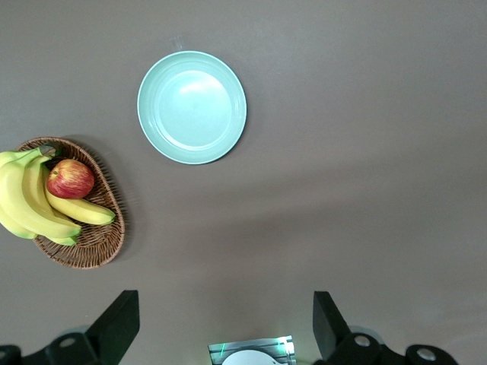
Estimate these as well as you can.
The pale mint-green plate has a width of 8 inches.
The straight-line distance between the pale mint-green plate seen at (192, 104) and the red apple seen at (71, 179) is 10 inches.
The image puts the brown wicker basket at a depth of 24 inches.
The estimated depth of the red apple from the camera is 21 inches.
